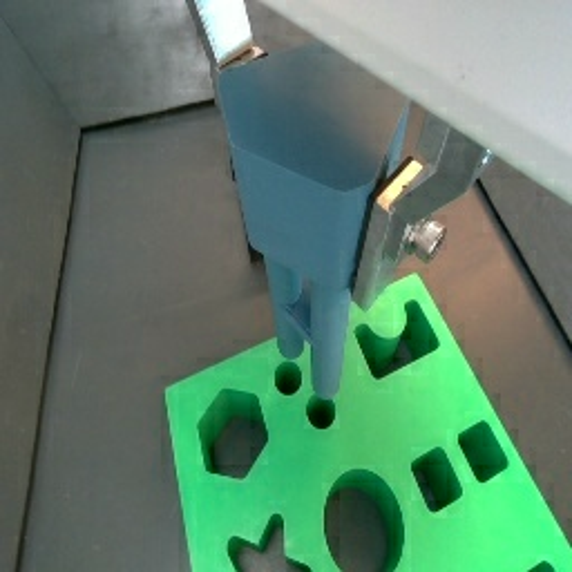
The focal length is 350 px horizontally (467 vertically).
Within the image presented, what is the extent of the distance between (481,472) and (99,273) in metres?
0.39

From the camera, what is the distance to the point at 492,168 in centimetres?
41.2

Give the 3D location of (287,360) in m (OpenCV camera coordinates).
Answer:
(0.006, 0.043, 0.280)

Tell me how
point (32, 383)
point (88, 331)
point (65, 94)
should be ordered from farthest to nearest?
point (65, 94)
point (88, 331)
point (32, 383)

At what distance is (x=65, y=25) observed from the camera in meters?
0.46

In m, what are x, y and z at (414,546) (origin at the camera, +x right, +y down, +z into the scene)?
(0.087, 0.125, 0.223)

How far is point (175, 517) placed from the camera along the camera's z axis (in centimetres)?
28.0

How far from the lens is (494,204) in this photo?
1.318 feet

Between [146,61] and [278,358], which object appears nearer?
[278,358]

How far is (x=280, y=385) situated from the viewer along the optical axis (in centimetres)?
29.5

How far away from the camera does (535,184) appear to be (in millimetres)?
376

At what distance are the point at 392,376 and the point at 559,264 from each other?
0.707 ft

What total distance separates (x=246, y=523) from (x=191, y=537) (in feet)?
0.12

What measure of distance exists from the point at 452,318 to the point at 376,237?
26.6 centimetres

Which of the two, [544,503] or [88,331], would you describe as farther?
[88,331]

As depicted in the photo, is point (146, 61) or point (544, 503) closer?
point (544, 503)

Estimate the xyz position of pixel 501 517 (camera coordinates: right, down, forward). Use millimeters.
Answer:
(147, 113, 228)

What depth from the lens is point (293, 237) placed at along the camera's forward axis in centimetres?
13.8

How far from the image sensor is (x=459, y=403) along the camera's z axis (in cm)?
26.2

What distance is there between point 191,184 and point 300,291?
11.53 inches

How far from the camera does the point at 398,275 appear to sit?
372 mm

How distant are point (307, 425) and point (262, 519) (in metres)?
0.06

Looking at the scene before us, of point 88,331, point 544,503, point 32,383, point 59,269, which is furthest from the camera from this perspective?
point 59,269
